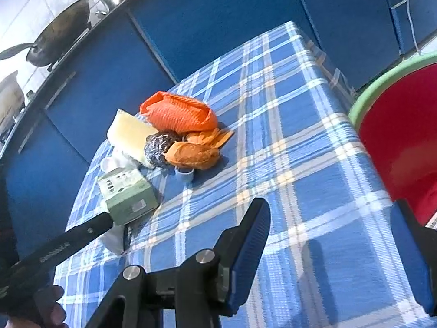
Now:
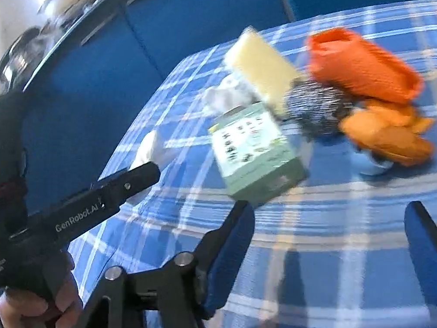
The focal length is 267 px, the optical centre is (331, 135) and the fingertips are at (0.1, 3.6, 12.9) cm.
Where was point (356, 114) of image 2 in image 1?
[171, 146]
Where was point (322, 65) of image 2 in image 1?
[151, 121]
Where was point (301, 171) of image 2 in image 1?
[159, 197]
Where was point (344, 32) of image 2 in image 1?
[162, 94]
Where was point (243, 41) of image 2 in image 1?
[117, 120]
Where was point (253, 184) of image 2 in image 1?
[117, 206]
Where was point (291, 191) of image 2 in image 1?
[156, 211]
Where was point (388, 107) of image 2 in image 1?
[199, 134]
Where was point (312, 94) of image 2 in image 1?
[153, 142]
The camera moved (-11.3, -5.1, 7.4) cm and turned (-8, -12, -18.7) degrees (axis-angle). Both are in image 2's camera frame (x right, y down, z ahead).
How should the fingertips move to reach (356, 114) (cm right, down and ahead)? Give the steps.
In image 1: (171, 146)
Lens distortion: too large to triangulate
Estimated depth ≈ 17.6 cm
Right of the camera = (x − centre x) × depth / focal length = (356 − 331) × 17.6 / 267 = 1.6 cm
Down from the camera = (y − centre y) × depth / focal length = (114 − 135) × 17.6 / 267 = -1.4 cm
Offset = (right, down, depth) − fingertips = (1.6, -1.4, 17.6) − (0.1, 3.6, 12.9) = (1.5, -5.0, 4.7) cm
If I closed now, would that point be between the fingertips? no
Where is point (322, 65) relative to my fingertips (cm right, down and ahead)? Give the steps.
In image 1: (151, 121)
Lens distortion: too large to triangulate
Estimated depth ≈ 19.0 cm
Right of the camera = (x − centre x) × depth / focal length = (322 − 331) × 19.0 / 267 = -0.6 cm
Down from the camera = (y − centre y) × depth / focal length = (65 − 135) × 19.0 / 267 = -5.0 cm
Offset = (right, down, depth) − fingertips = (-0.6, -5.0, 19.0) − (0.1, 3.6, 12.9) = (-0.7, -8.6, 6.1) cm
If I closed now, would that point be between the fingertips? no
